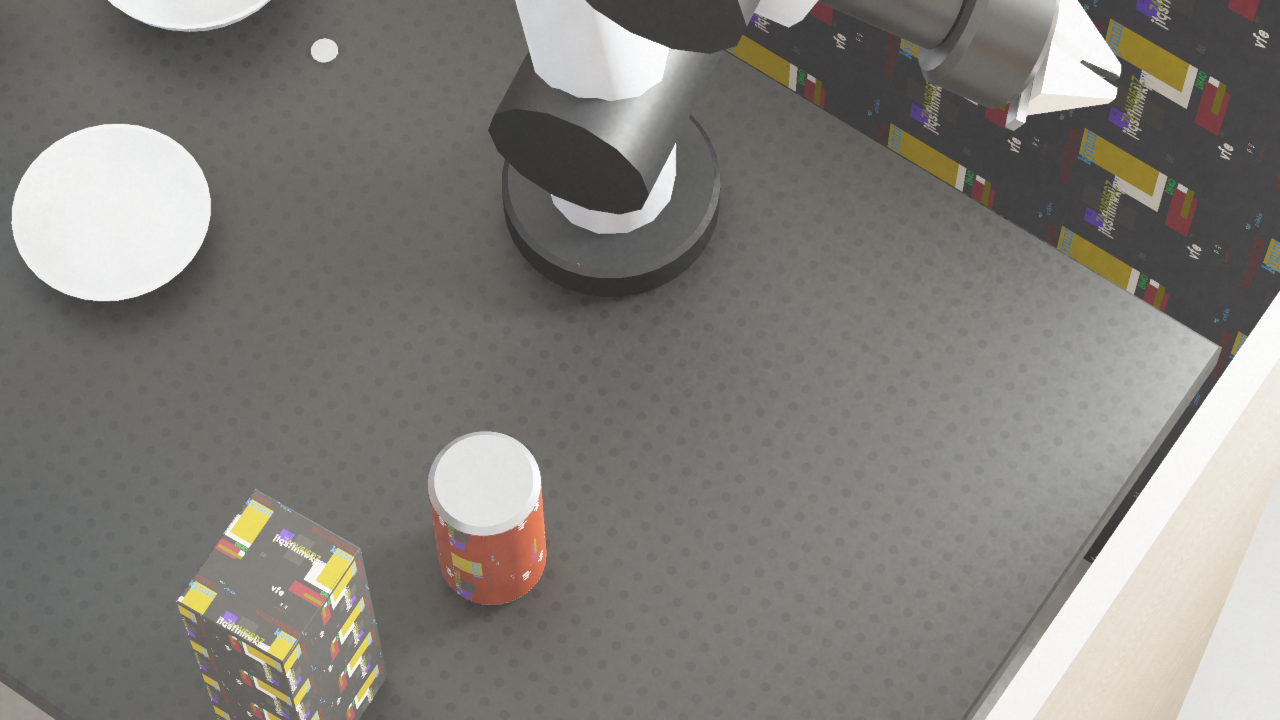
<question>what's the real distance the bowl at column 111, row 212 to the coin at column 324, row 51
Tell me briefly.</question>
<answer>Approximately 0.18 m.</answer>
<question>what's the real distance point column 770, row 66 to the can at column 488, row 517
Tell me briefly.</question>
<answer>Approximately 0.75 m.</answer>
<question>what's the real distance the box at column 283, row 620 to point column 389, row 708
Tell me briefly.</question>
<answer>Approximately 0.22 m.</answer>
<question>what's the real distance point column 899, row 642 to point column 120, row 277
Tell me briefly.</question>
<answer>Approximately 0.55 m.</answer>
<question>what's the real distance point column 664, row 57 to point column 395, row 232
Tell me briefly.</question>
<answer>Approximately 0.26 m.</answer>
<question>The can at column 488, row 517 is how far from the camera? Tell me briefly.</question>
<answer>About 2.03 m.</answer>
